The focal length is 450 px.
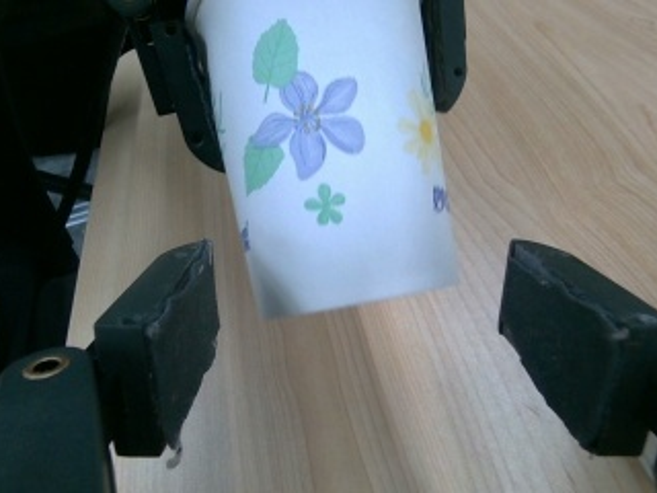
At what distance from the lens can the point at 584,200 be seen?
232 millimetres

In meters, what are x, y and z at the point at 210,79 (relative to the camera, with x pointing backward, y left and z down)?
(-0.110, 0.029, -0.042)

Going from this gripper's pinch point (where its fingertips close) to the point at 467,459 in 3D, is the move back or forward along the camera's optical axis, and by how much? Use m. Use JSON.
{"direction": "forward", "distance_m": 0.055}

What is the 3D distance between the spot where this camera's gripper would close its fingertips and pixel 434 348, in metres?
0.100

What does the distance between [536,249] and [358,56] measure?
0.055 meters

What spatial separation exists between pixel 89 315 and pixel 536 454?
0.225 m

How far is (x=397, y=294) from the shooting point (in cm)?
9.8

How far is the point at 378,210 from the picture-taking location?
0.097 meters

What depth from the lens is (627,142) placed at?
0.251m

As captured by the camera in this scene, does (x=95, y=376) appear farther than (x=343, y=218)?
No

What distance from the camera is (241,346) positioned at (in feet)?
0.701

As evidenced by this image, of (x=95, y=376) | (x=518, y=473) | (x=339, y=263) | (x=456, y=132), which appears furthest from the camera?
(x=456, y=132)

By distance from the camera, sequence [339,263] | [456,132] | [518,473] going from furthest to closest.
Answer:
[456,132] → [518,473] → [339,263]

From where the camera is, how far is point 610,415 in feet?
0.221

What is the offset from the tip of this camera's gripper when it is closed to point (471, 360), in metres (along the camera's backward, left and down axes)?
(-0.078, -0.053, 0.042)

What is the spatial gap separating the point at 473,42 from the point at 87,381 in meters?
0.359

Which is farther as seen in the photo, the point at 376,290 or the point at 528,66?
the point at 528,66

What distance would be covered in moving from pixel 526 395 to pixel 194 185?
22.6 cm

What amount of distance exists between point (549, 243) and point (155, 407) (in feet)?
0.671

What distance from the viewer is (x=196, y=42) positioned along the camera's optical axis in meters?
0.110

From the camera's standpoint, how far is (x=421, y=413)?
0.181m

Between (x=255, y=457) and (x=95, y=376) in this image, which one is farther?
(x=255, y=457)

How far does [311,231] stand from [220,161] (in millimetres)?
43

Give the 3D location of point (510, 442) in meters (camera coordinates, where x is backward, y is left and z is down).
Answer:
(-0.169, -0.069, 0.074)

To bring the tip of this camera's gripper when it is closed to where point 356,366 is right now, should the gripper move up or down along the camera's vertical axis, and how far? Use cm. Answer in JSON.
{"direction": "down", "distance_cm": 4.7}

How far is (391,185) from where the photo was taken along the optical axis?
0.098m

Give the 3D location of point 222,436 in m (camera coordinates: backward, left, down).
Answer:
(-0.189, 0.045, 0.081)
